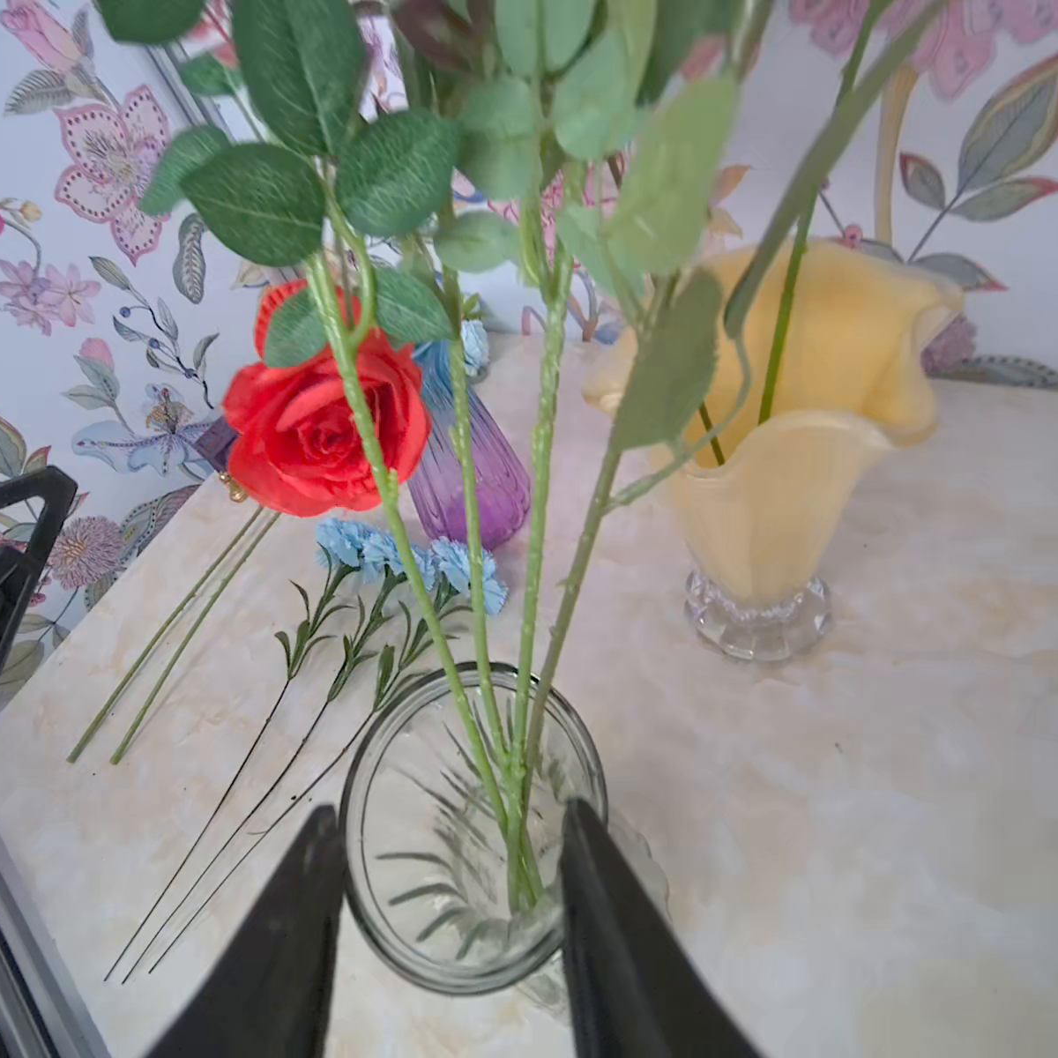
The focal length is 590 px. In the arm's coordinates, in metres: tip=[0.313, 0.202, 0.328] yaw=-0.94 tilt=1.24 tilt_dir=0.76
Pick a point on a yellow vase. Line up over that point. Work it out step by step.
Yellow vase: at (793, 476)
Where the gripper would land: (667, 1024)
Gap right in the image ≈ 0.110 m
Gap up in the image ≈ 0.155 m
Image right, in the arm's axes = (cos(yaw), sin(yaw)) = (cos(-0.94), sin(-0.94)) = (0.590, -0.808)
Image up, in the arm's axes = (-sin(yaw), cos(yaw)) = (0.808, 0.590)
Move = gap right × image right + gap up × image up = 0.110 × (0.590, -0.808) + 0.155 × (0.808, 0.590) = (0.190, 0.003) m
Goal = tip + move = (0.313, 0.202) + (0.190, 0.003) = (0.503, 0.205) m
Distance to move = √(0.190² + 0.003²) = 0.190 m
Lined up to begin with (within 0.02 m)? 0.190 ≥ 0.02, so no
